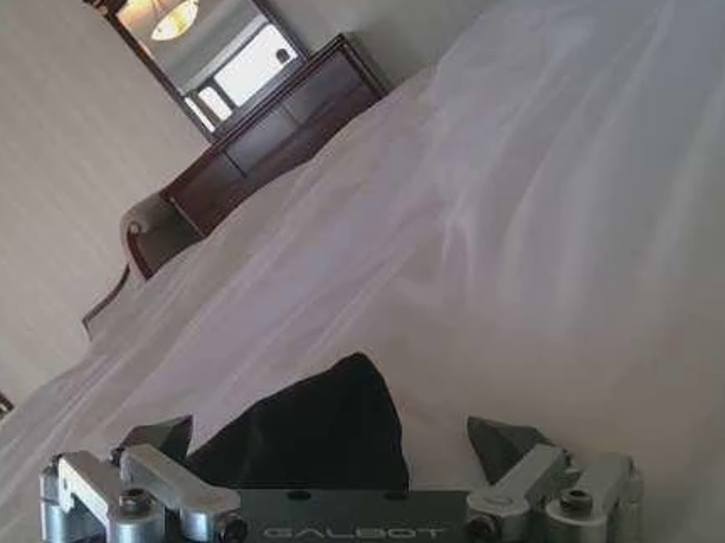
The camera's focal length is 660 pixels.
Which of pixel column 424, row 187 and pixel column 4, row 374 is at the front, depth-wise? pixel column 424, row 187
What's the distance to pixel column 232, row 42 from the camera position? roughly 333 cm
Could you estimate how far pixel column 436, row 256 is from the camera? roughly 30 cm
